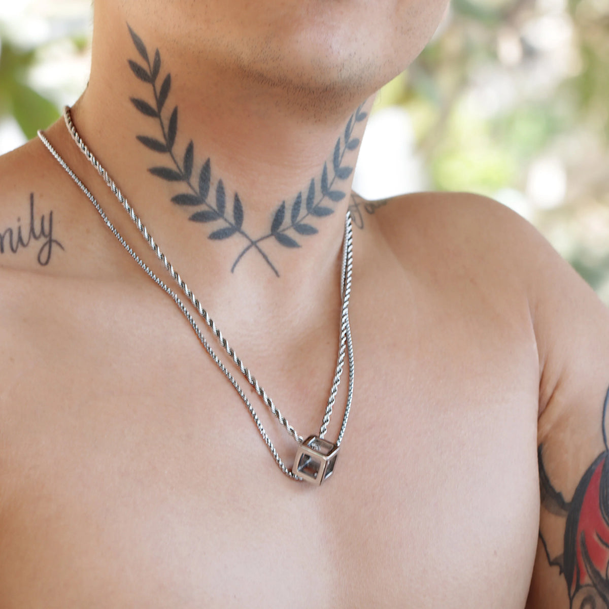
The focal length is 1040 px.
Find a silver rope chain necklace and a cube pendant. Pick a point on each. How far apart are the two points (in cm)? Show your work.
Silver rope chain necklace: pixel (311, 447), depth ~ 46.9 cm
Cube pendant: pixel (315, 460), depth ~ 46.7 cm
Gap in the image plane ~ 0.5 cm
Depth gap = 46.9 - 46.7 = 0.2 cm
Straight-line distance = sqrt(gap in the image plane**2 + depth gap**2) = sqrt(0.5**2 + 0.2**2) = 0.5 cm
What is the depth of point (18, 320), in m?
0.448
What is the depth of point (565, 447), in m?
0.528
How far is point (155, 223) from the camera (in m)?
0.486
